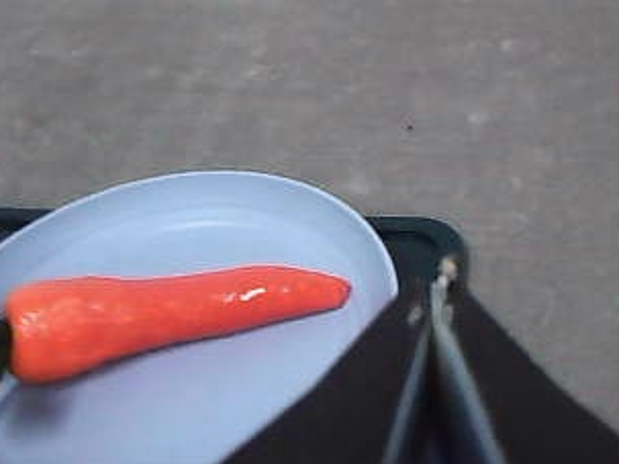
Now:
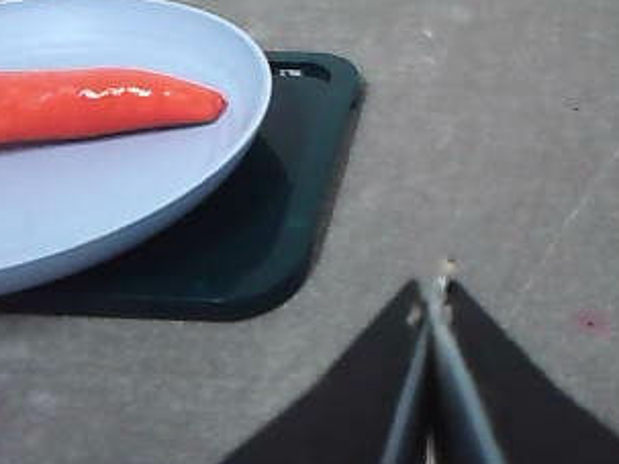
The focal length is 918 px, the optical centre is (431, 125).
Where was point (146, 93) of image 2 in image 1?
[282, 290]
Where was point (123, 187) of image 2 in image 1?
[273, 386]
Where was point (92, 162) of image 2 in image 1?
[241, 358]
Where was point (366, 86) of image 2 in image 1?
[468, 251]
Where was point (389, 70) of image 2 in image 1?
[485, 230]
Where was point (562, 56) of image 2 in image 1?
out of view
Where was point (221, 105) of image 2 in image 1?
[346, 291]
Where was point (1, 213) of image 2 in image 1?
[171, 420]
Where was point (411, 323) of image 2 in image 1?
on the gripper
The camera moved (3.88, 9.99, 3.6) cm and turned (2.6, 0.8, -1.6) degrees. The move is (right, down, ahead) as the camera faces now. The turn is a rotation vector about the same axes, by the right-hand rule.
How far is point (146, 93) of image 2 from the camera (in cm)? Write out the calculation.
In image 1: (282, 290)
Lens distortion: small
Without the rotation = (282, 290) rotated by (-2.6, -0.8, 1.6) degrees = (262, 329)
Parallax in y = 329 - 93 = 236 px
Pixels from centre = 329 - 125 = 204 px
Depth = (focal length * move down - pixels from centre * move ahead) / parallax = (918 * 9.99 - 204 * 3.6) / 236 = (9170.82 - 734.4) / 236 = 8436.42 / 236 = 35.7 cm
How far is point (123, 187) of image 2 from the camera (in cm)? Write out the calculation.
In image 1: (273, 386)
Lens distortion: small
Without the rotation = (273, 386) rotated by (-2.6, -0.8, 1.6) degrees = (250, 428)
Parallax in y = 428 - 187 = 241 px
Pixels from centre = 428 - 125 = 303 px
Depth = (focal length * move down - pixels from centre * move ahead) / parallax = (918 * 9.99 - 303 * 3.6) / 241 = (9170.82 - 1090.8) / 241 = 8080.02 / 241 = 33.5 cm
